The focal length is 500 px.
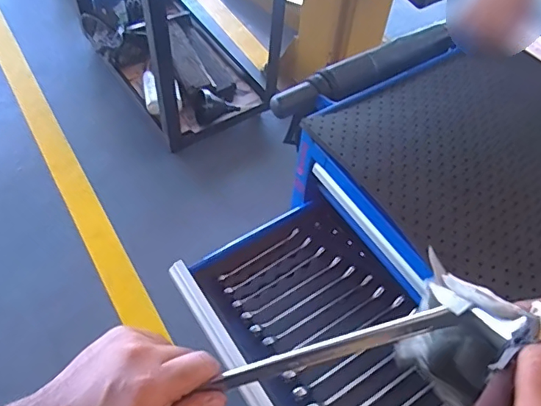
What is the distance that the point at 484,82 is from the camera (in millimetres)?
775

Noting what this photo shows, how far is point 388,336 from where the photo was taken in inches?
12.31

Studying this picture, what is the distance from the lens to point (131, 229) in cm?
187.0

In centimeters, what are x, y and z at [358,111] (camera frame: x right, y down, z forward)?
(12.6, -13.2, 71.9)

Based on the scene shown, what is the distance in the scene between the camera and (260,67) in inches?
94.80

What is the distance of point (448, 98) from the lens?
0.75 metres

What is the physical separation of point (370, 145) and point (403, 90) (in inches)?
6.10

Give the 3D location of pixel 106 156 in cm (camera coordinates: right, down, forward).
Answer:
(-65.3, -18.5, 198.5)

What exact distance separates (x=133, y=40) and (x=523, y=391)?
2294mm

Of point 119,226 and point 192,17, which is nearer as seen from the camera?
point 119,226

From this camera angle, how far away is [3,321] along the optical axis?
5.582ft

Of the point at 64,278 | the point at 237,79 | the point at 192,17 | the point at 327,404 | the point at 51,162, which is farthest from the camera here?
the point at 192,17

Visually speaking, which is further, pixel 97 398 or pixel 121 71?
pixel 121 71

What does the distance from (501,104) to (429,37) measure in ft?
0.81

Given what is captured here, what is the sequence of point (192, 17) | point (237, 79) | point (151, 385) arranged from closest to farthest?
1. point (151, 385)
2. point (237, 79)
3. point (192, 17)

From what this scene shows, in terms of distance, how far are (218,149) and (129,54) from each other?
0.67 m

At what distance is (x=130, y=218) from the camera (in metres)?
1.89

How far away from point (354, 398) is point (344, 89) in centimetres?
47.3

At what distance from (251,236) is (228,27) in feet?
6.96

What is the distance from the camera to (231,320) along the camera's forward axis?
0.70 meters

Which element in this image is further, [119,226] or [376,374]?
[119,226]

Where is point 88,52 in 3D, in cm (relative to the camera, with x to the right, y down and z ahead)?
(-82.4, -68.1, 226.3)

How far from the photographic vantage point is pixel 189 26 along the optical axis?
236.6 cm
